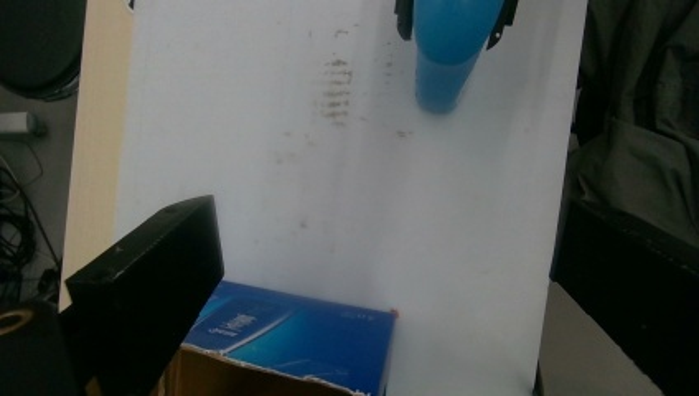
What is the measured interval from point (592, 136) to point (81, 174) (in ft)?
2.344

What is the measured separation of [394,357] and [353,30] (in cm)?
35.1

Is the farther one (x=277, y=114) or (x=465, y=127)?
(x=277, y=114)

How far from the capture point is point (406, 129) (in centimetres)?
37.5

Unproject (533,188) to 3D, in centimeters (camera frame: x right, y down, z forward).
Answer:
(18.1, -0.9, 35.2)

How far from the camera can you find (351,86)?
38.5cm

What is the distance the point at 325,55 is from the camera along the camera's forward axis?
1.278 feet

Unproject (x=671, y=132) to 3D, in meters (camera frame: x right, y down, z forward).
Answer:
(0.370, -0.075, 0.409)

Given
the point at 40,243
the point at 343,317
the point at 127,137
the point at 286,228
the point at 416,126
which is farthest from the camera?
the point at 40,243

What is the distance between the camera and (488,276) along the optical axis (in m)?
0.360

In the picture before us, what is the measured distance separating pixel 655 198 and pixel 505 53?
0.251 metres

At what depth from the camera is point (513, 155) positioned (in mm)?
356

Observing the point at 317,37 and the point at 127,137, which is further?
the point at 127,137

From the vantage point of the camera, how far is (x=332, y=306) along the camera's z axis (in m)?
0.376

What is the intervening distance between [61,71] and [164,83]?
525 mm

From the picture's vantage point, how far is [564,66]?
0.347 metres

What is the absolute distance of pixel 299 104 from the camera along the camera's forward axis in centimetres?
39.6
